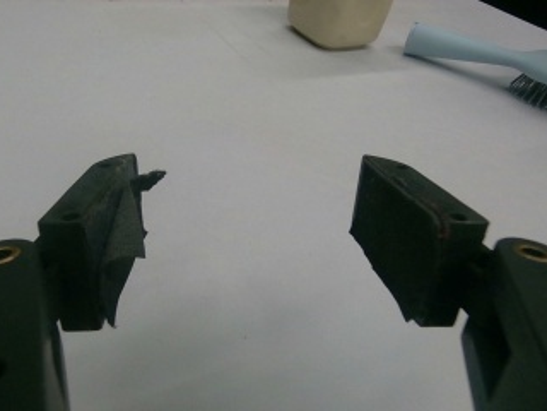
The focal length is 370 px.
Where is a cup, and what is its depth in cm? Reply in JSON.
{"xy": [337, 23], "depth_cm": 34.8}
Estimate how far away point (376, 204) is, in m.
0.10
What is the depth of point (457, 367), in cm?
14.9
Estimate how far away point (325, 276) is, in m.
0.17
